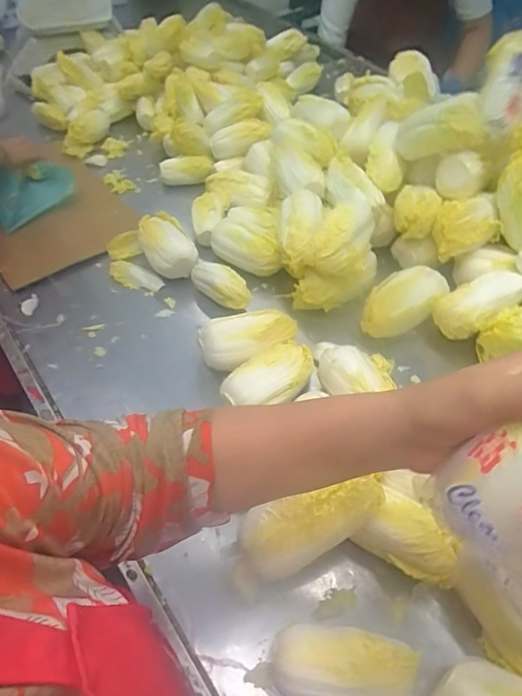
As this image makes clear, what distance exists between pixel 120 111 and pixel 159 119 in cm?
12.5

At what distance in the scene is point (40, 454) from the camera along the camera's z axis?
246mm

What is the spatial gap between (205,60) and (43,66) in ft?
1.414

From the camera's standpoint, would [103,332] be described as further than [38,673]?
Yes

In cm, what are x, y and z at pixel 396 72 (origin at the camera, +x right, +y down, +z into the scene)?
(27.2, -54.2, 103.9)

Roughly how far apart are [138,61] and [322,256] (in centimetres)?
81.5

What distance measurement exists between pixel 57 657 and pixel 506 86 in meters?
0.850

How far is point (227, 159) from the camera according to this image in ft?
3.218

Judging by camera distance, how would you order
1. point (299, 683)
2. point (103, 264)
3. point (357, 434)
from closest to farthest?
point (357, 434), point (299, 683), point (103, 264)

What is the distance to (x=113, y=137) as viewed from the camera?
1.118m

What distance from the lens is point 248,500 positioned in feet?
1.049

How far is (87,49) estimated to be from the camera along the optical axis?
1261 millimetres

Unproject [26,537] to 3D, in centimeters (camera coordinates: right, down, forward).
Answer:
(-11.6, 9.4, 21.8)

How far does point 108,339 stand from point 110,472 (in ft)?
1.576

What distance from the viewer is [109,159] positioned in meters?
1.087

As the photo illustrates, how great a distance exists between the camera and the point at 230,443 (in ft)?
0.994

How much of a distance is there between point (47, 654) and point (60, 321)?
640mm

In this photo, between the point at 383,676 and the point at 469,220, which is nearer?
the point at 383,676

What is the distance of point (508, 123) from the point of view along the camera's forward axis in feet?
2.363

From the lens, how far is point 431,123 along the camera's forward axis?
0.767 m

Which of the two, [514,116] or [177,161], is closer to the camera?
[514,116]

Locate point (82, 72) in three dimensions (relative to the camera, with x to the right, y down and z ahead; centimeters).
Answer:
(-41.9, -63.2, 120.1)

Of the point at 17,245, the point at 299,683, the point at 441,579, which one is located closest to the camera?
the point at 299,683
